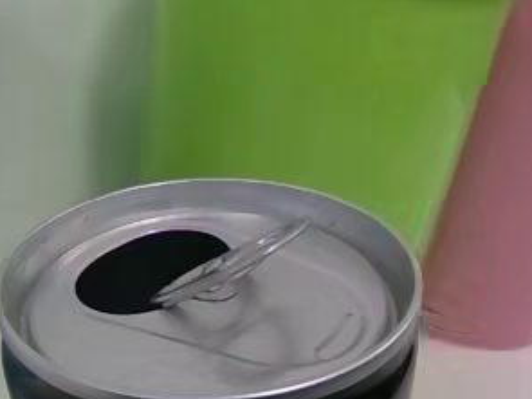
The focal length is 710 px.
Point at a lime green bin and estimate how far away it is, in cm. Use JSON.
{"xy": [370, 74], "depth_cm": 27.0}
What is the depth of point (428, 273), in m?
0.433
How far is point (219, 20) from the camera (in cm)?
27.7
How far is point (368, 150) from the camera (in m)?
0.286
